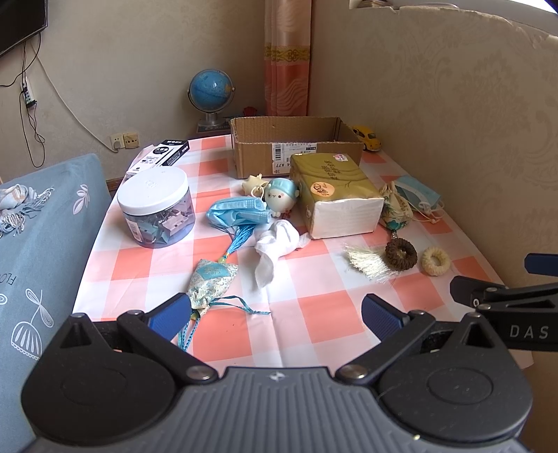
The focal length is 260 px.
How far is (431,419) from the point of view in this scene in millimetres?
37

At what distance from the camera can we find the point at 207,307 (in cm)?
24.4

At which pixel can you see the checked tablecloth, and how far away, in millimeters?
(315, 314), 252 millimeters

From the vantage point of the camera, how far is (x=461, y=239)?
34.2cm

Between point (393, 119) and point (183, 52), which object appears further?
point (183, 52)

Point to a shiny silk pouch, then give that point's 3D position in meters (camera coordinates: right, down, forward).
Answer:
[213, 283], at (-0.066, 0.057, 0.253)

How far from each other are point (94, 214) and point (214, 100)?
0.715 meters

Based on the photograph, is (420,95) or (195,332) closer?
(195,332)

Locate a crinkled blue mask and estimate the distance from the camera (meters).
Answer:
[238, 213], 0.335 meters

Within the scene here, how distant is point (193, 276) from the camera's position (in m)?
0.265

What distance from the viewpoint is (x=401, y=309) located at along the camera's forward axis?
0.253m

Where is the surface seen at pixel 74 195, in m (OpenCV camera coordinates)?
(-0.656, -0.106, 0.645)

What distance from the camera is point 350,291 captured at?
27.5 centimetres

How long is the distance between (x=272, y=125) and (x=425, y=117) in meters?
0.313

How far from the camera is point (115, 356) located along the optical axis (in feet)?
0.188

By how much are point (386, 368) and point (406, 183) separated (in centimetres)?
40.0

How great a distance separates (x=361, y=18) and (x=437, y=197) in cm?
52.9

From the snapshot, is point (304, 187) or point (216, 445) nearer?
point (216, 445)

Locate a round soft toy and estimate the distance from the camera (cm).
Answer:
(280,196), 35.1 cm

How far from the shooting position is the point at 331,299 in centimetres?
26.6

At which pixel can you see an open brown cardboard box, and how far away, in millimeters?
(298, 148), 419 millimeters

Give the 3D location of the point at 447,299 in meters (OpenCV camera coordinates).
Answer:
(0.203, 0.087, 0.258)

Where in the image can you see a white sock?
(276, 245)
